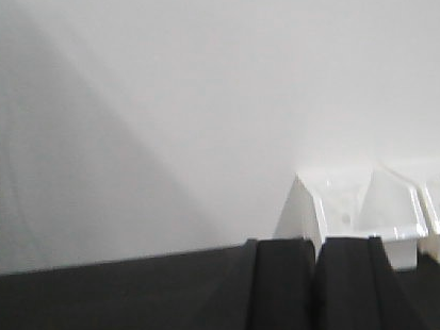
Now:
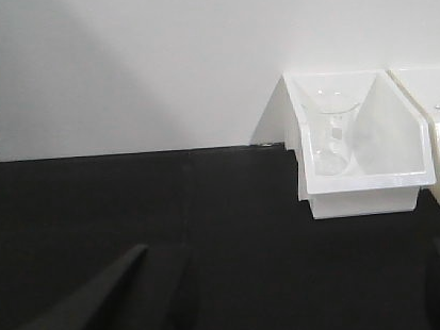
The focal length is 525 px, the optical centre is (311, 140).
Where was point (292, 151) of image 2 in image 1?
[309, 241]
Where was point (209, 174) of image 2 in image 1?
[240, 259]
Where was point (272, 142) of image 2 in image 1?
[291, 236]
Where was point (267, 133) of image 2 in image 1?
[287, 229]
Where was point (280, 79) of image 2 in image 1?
[295, 178]
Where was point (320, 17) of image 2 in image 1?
[323, 127]
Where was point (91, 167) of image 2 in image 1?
[139, 263]
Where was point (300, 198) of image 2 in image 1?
hidden
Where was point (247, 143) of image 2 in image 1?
[270, 238]
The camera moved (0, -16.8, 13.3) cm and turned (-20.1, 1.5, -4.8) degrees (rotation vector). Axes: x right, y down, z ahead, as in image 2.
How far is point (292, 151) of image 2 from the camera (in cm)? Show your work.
Same point in image 1: (309, 241)
Lens distortion: small
With the camera's turn undone = (309, 241) rotated by (20.1, -1.5, 4.8) degrees = (295, 54)
Disparity in y = 54 - 151 = -97 px
Pixels from centre = 54 - 140 = -86 px
Depth = (focal length * move down - pixels from centre * move ahead) / disparity = (525 * (-16.8) - (-86) * 13.3) / (-97) = (-8820 - (-1143.8)) / (-97) = -7676.2 / (-97) = 79.1 cm
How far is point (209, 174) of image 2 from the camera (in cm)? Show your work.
Same point in image 1: (240, 259)
Lens distortion: small
With the camera's turn undone = (240, 259) rotated by (20.1, -1.5, 4.8) degrees = (225, 66)
Disparity in y = 66 - 174 = -108 px
Pixels from centre = 66 - 140 = -74 px
Depth = (focal length * move down - pixels from centre * move ahead) / disparity = (525 * (-16.8) - (-74) * 13.3) / (-108) = (-8820 - (-984.2)) / (-108) = -7835.8 / (-108) = 72.6 cm
